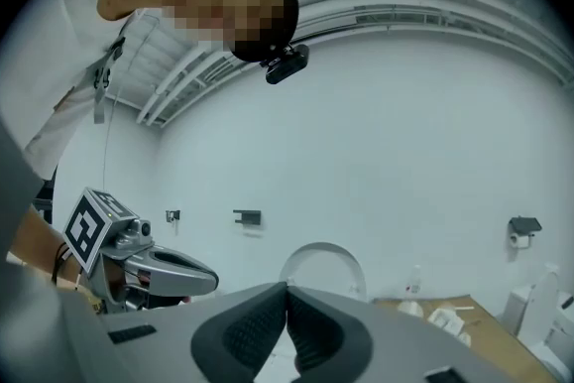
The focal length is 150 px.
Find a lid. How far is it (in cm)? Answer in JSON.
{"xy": [324, 263], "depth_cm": 56.0}
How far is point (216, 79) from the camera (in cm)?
125.6
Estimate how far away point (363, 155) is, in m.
0.72
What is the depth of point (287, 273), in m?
0.59
